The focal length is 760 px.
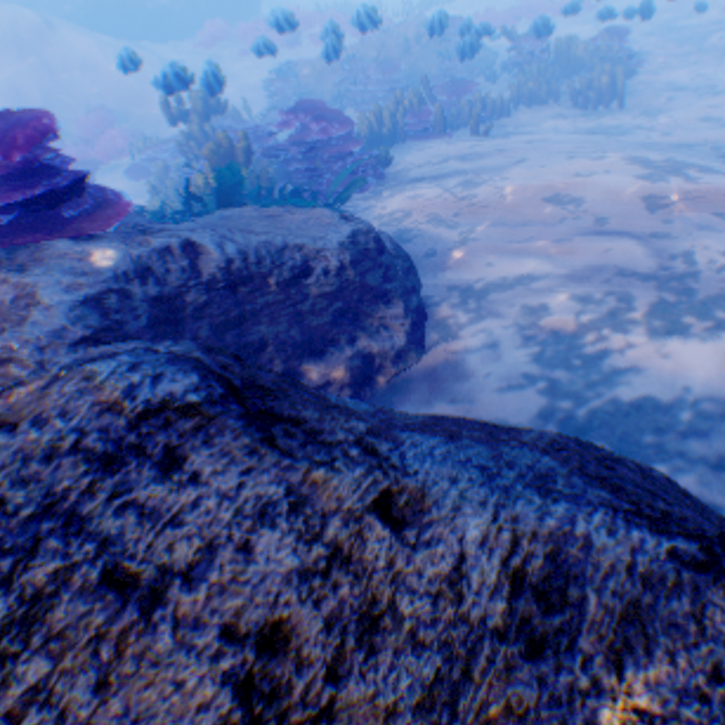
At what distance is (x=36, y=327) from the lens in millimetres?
3714

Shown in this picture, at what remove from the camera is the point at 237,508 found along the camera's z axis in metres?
1.52

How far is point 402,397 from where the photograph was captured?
5217 millimetres

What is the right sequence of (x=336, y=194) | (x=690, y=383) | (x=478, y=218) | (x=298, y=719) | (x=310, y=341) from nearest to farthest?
(x=298, y=719) < (x=690, y=383) < (x=310, y=341) < (x=478, y=218) < (x=336, y=194)

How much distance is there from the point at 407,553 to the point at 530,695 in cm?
32

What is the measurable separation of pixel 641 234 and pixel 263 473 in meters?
5.48

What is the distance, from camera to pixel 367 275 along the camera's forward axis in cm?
526

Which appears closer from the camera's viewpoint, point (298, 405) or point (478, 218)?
point (298, 405)

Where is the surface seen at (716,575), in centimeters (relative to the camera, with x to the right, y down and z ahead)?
(68, 39, 149)

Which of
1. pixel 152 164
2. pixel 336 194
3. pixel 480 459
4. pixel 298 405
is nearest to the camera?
pixel 480 459

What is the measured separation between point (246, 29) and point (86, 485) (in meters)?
26.1

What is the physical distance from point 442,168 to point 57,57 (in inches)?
612

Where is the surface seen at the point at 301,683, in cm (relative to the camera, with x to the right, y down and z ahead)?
(-9, 51, 137)

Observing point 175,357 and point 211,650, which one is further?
point 175,357

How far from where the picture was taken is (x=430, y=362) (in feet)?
17.9

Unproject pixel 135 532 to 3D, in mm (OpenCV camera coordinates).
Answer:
(-399, 286, 1459)

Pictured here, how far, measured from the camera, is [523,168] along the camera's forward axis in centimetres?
840

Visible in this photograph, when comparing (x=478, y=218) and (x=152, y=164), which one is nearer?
(x=478, y=218)

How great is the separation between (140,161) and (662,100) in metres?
11.3

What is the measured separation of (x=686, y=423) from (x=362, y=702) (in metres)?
3.50

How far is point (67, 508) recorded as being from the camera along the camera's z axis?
147cm

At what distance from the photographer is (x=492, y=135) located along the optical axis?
13011 millimetres

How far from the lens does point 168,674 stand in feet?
4.42
